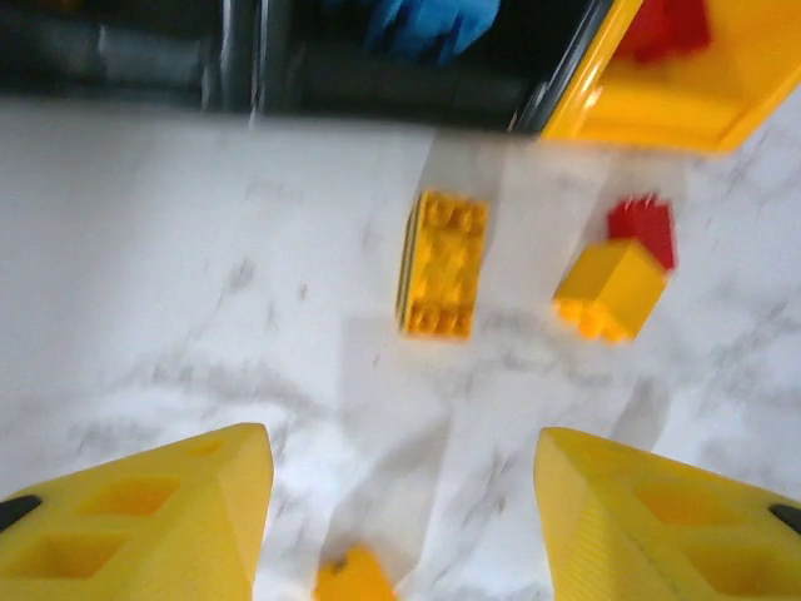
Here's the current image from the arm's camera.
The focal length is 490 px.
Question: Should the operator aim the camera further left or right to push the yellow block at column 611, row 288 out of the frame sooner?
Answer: left

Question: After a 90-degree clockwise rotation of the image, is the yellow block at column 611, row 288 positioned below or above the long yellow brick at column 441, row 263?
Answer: below

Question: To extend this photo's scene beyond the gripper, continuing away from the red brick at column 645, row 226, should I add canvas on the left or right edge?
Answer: left

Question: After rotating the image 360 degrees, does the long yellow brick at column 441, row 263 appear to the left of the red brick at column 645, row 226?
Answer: yes

